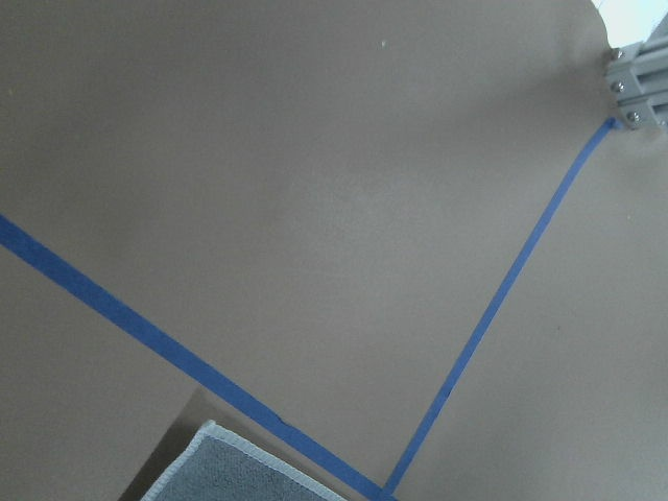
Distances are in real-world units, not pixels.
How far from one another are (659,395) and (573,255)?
19.9 cm

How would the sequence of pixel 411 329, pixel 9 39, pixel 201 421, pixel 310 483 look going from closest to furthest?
pixel 9 39
pixel 201 421
pixel 310 483
pixel 411 329

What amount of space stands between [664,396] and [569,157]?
0.902ft

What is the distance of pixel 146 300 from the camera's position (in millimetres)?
246

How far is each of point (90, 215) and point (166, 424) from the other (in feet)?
0.373

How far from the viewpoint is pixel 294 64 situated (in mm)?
279

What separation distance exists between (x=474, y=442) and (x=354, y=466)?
0.104m

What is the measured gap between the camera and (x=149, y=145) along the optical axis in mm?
243

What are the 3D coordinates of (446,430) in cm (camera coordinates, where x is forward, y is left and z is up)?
(34.6, -8.0, -12.7)

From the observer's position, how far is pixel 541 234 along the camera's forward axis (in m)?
0.385

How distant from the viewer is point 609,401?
438 millimetres

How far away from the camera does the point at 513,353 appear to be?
1.232 ft

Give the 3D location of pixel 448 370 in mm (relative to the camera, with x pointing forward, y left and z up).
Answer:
(345, -81, -84)

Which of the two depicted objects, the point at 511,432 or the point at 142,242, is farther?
the point at 511,432

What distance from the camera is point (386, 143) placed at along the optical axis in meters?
0.312

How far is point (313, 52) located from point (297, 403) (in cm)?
20.8

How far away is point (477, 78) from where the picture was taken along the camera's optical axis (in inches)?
13.60

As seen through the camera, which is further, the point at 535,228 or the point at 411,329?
the point at 535,228

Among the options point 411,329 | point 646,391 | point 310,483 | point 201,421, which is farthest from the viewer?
point 646,391

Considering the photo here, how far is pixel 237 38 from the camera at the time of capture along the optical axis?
262 mm

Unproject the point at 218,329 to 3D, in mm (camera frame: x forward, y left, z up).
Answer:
(265, 63, -42)

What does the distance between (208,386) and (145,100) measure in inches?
6.00

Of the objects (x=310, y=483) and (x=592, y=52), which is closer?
(x=310, y=483)
